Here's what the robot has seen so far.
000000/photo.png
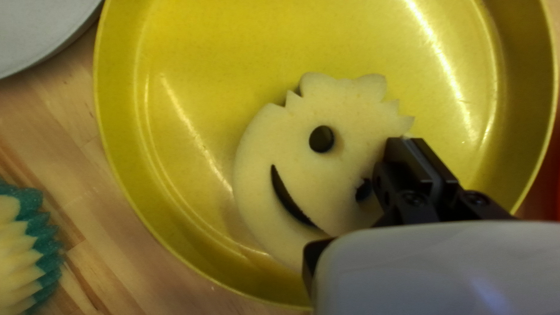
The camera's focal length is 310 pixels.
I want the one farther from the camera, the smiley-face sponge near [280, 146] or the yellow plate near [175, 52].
The yellow plate.
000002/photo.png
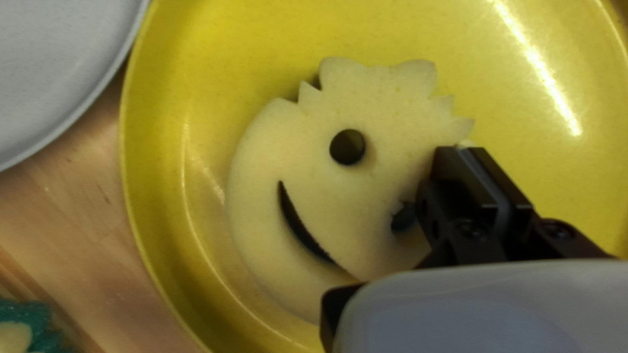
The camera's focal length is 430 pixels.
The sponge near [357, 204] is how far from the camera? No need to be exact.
6 inches.
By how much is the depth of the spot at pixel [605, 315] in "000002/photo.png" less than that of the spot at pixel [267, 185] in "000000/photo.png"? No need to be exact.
3 inches.
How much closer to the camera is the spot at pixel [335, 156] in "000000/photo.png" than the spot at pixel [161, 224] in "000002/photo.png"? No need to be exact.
1 inch.
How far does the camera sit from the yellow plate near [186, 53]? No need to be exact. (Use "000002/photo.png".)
7 inches.
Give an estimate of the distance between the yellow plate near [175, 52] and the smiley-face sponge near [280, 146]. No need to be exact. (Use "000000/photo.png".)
4 inches.
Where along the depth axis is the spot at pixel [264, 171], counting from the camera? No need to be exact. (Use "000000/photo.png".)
6 inches.
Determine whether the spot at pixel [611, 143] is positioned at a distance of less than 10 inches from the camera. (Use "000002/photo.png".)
Yes.
